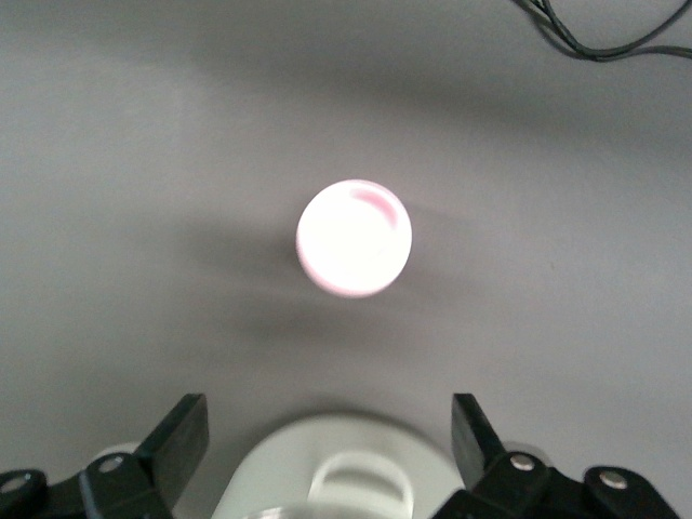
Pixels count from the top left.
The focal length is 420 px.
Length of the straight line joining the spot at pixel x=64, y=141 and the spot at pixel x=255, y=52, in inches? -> 7.9
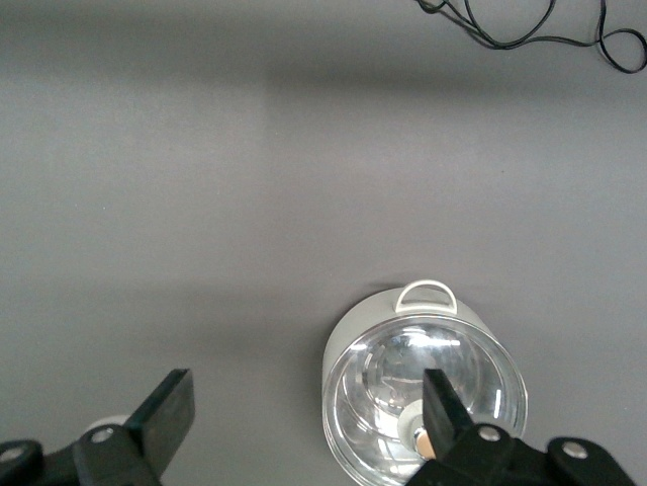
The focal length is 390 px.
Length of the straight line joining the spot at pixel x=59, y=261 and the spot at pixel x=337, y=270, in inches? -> 16.5
